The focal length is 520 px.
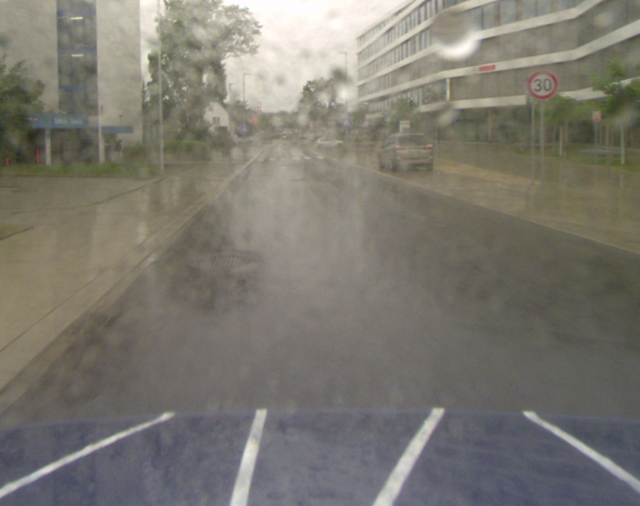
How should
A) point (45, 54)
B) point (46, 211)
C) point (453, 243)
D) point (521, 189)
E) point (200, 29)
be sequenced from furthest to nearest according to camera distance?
1. point (200, 29)
2. point (45, 54)
3. point (521, 189)
4. point (46, 211)
5. point (453, 243)

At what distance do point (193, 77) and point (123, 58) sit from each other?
259 inches

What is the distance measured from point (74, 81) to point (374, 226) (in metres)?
36.2

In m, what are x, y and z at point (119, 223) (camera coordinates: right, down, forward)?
(-4.09, -0.58, 10.23)

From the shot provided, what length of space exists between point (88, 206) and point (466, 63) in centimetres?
6459

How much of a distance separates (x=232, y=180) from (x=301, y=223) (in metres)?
11.4

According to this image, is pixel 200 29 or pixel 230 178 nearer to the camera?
pixel 230 178

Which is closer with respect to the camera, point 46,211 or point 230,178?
point 46,211

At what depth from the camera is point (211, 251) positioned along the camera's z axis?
801cm

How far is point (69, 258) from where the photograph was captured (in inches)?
285

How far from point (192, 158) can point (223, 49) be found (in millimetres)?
21777

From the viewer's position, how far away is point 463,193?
614 inches

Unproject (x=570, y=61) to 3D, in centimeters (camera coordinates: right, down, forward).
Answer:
(2547, -1978, 5409)

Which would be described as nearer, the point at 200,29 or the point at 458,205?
the point at 458,205

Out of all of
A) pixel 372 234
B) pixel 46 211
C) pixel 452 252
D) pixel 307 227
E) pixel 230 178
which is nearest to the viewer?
pixel 452 252

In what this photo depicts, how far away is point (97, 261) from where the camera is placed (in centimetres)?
706

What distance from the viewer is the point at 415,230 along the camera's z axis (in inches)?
381

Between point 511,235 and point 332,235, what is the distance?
9.62ft

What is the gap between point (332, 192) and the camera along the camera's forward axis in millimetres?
61606

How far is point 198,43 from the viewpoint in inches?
1641

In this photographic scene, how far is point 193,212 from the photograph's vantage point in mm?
12055

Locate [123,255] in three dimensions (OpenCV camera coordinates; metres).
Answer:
(-2.90, 0.04, 7.49)

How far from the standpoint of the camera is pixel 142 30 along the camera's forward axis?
48725mm
